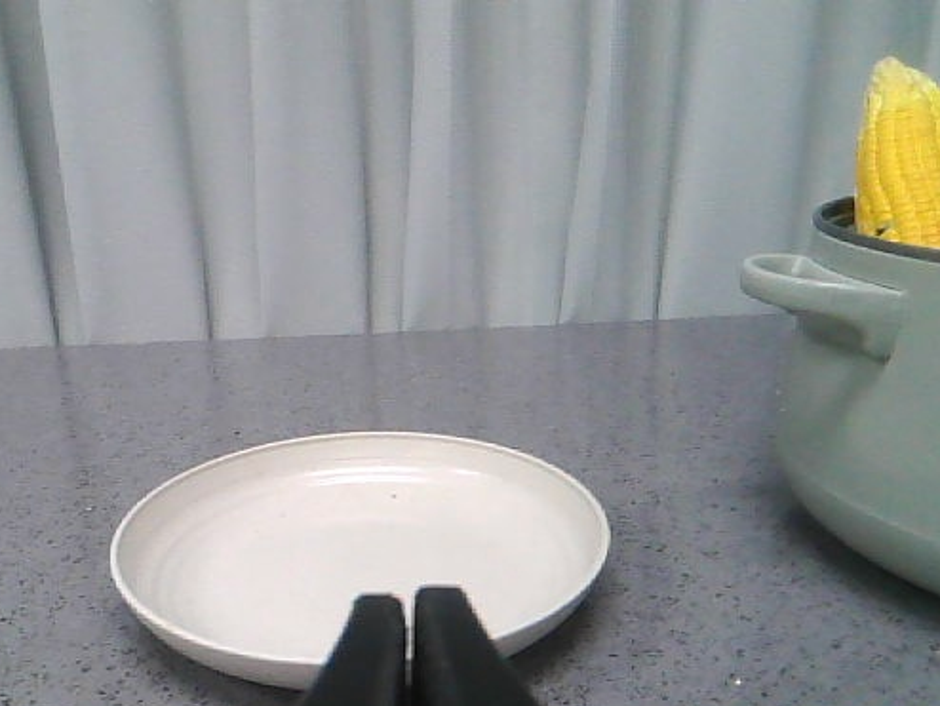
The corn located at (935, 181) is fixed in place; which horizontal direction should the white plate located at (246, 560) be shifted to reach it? Right.
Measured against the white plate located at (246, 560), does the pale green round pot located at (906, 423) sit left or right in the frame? Right.
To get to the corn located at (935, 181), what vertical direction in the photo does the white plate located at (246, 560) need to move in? Up.
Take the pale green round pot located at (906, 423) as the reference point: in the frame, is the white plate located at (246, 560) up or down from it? Down.
